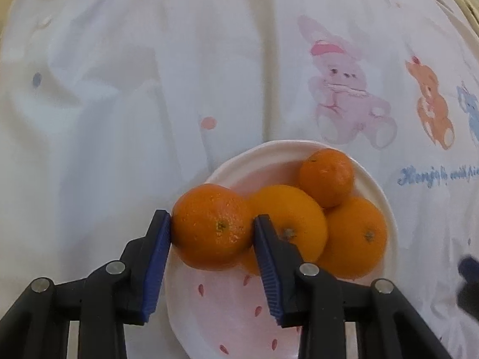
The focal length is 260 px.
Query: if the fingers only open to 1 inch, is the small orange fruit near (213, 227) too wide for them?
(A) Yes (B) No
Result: A
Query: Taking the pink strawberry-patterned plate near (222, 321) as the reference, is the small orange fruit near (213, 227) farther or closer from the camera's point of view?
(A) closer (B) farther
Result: A
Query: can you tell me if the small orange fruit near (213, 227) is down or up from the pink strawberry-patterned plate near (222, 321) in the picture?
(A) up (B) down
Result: A
